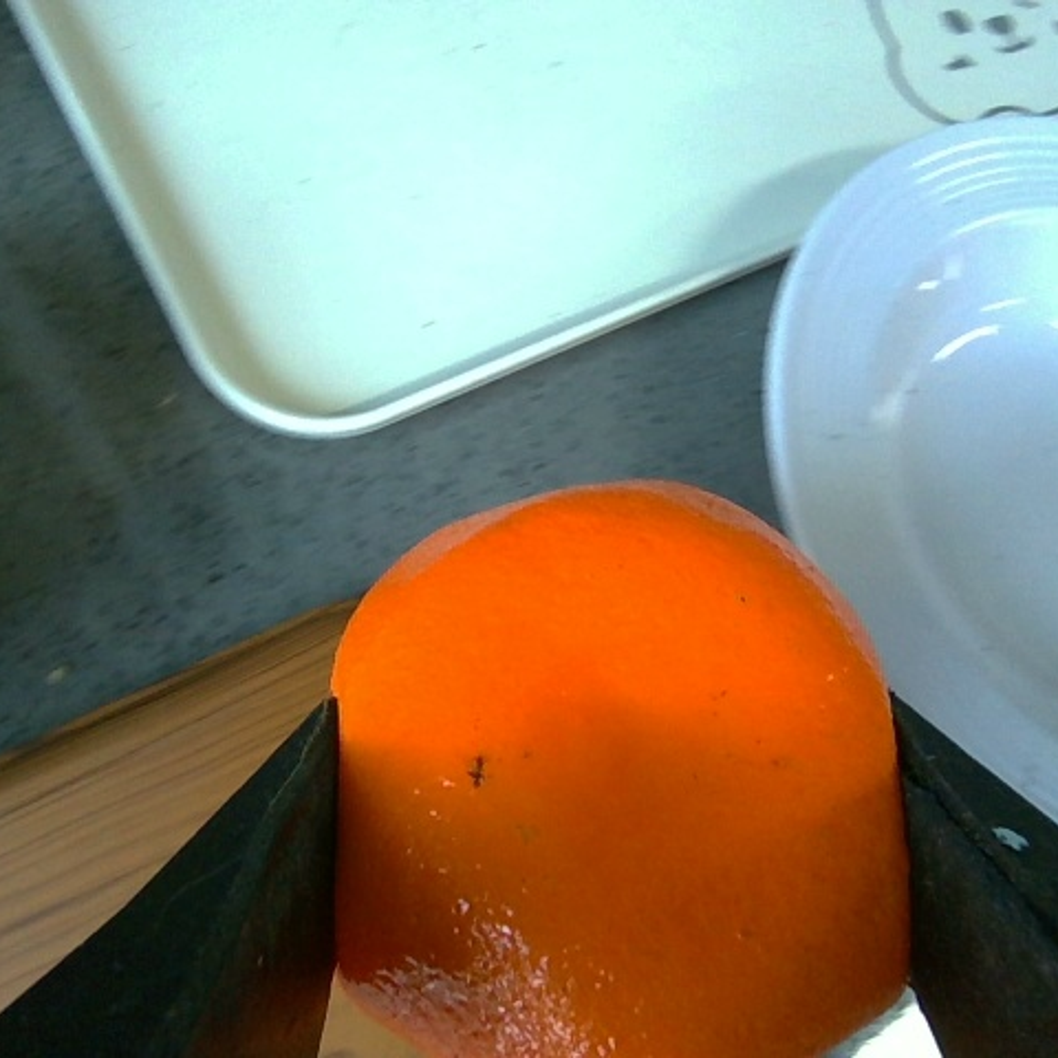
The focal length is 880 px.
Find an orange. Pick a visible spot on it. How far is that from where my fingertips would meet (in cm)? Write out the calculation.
Where the fingertips would meet: pixel (597, 727), depth ~ 10.2 cm
Orange: pixel (622, 843), depth ~ 8.2 cm
Forward = object depth - fingertip depth = 8.2 - 10.2 = -2.0 cm
Right of the fingertips ~ 0.1 cm
Down from the fingertips ~ 0.7 cm
Straight-line distance = sqrt(forward**2 + right**2 + down**2) = sqrt((-2.0)**2 + 0.1**2 + 0.7**2) = 2.1 cm
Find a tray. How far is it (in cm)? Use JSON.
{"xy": [386, 203], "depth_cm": 24.6}
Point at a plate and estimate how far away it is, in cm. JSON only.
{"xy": [995, 397], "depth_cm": 25.1}
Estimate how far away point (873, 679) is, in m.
0.091
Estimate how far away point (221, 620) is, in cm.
20.0
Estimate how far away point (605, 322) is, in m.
0.236
